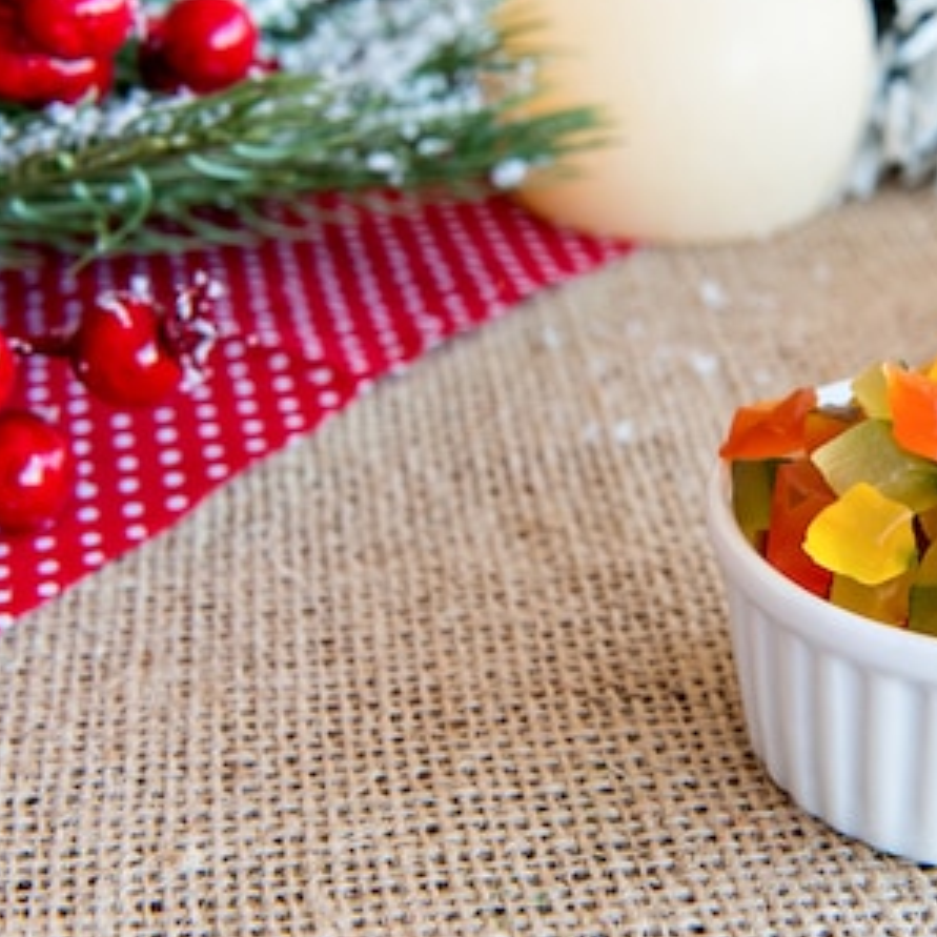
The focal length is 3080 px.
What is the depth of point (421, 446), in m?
0.510
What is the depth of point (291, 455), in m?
0.505
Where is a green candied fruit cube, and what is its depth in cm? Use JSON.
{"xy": [881, 465], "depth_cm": 39.7}
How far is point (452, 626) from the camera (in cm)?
45.5
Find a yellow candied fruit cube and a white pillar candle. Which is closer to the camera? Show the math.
Yellow candied fruit cube: at (862, 534), depth ≈ 38.6 cm
White pillar candle: at (692, 52), depth ≈ 57.9 cm
Depths: 38.6 < 57.9
Answer: yellow candied fruit cube
